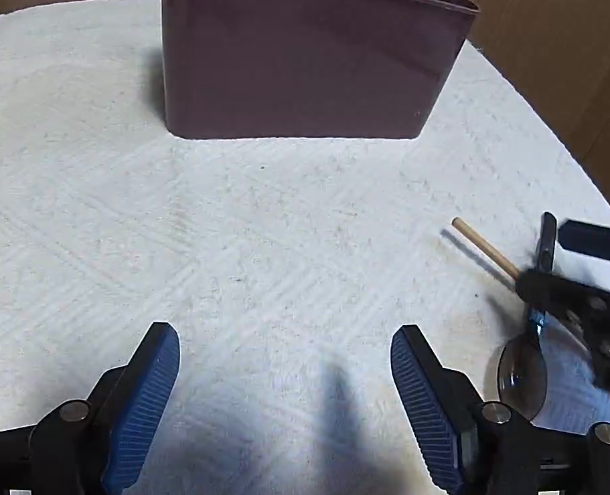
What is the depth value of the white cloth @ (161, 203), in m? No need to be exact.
It's roughly 0.20 m from the lens.
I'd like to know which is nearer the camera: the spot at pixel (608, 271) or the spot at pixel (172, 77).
The spot at pixel (172, 77) is nearer.
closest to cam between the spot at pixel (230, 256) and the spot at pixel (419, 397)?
Closer: the spot at pixel (419, 397)
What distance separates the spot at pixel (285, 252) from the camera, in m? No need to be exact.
Maybe 0.20 m.
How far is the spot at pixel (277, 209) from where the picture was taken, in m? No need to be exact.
0.22 m.
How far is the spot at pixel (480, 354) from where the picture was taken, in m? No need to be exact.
Approximately 0.18 m.
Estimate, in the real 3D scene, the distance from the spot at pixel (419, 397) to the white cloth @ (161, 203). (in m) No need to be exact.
Somewhere around 0.16 m.
